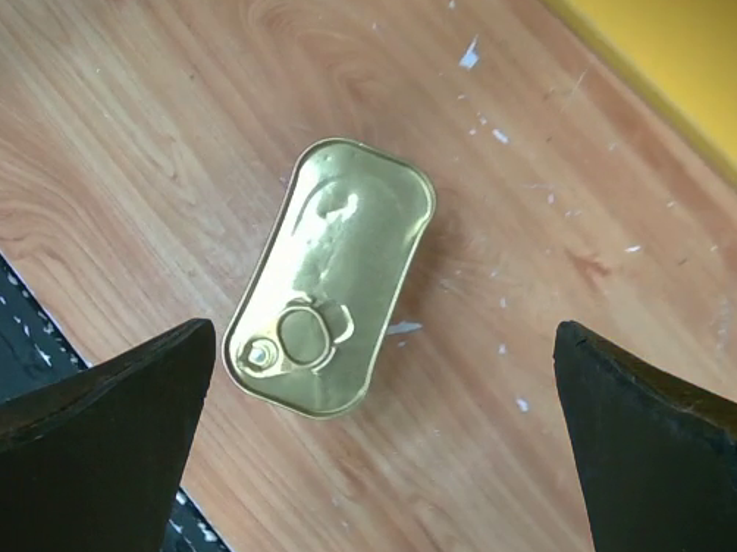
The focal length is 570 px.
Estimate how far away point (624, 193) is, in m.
0.273
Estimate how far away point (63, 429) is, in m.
0.086
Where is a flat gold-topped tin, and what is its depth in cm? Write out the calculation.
Location: (331, 278)
Edge pixels: (280, 404), (378, 151)
Span in pixels = sqrt((378 - 280)^2 + (404 - 151)^2) = 271 px
Physical span ≈ 10.0 cm
Distance from the camera = focal length * physical span / span in pixels = 570 * 10.0 / 271 = 21.0 cm
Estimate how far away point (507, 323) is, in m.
0.262
